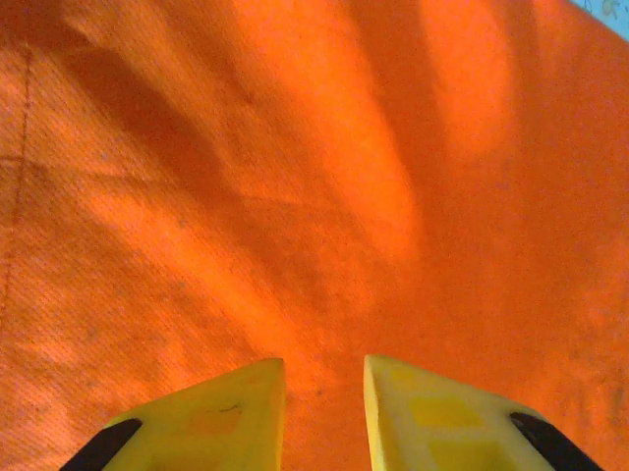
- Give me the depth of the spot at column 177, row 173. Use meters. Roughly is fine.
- around 0.13 meters
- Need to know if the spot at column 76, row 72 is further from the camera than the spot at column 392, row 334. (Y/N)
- N
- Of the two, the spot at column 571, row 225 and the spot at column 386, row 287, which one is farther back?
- the spot at column 571, row 225
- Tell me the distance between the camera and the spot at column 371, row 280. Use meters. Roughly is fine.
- around 0.17 meters
